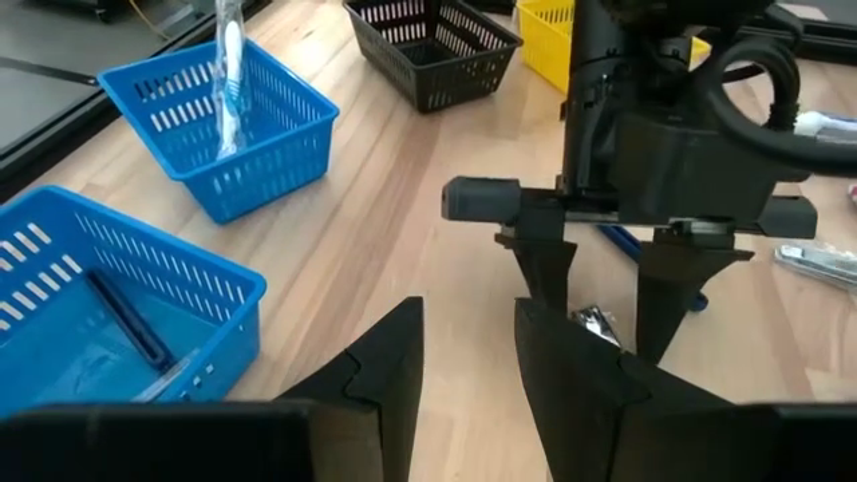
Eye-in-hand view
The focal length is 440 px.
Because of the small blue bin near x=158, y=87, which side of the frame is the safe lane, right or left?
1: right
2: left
1

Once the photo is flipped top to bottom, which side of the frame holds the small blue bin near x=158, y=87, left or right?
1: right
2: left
2

